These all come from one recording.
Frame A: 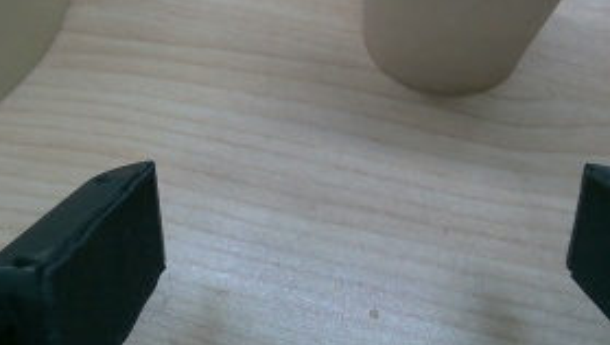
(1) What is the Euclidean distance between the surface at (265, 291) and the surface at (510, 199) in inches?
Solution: 2.9 inches.
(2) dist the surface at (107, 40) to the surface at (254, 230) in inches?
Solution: 3.5 inches.
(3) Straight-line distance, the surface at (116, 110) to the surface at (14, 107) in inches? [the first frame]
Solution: 1.3 inches.
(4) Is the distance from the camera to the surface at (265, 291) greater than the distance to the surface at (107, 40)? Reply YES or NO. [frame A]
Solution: NO.
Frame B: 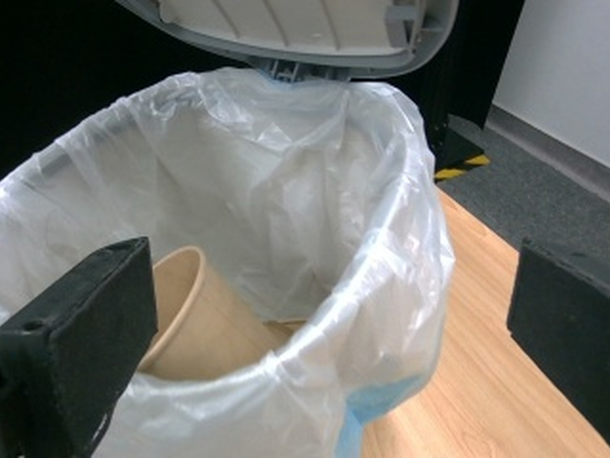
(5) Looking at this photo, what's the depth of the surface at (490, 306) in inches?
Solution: 16.4 inches.
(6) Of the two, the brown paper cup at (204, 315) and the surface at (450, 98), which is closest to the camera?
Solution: The brown paper cup at (204, 315).
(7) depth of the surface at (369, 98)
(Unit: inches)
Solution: 9.3 inches.
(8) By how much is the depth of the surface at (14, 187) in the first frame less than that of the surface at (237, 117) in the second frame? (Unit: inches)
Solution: 5.1 inches.
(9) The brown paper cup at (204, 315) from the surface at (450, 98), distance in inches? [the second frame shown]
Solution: 59.7 inches.
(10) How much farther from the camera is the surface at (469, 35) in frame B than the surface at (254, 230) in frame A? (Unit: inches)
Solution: 45.8 inches.
